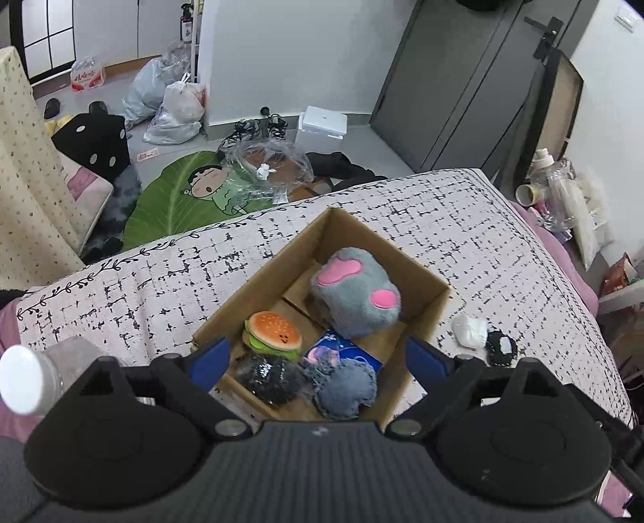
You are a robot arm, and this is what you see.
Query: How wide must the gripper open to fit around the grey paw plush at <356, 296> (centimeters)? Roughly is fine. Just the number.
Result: 7
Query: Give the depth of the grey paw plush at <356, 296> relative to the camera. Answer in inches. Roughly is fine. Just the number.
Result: 10
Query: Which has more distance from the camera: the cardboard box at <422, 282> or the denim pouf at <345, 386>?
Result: cardboard box
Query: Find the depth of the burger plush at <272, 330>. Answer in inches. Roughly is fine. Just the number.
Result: 10
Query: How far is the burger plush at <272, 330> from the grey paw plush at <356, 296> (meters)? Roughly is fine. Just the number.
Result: 0.08
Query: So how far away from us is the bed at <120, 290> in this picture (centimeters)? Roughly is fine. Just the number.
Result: 28
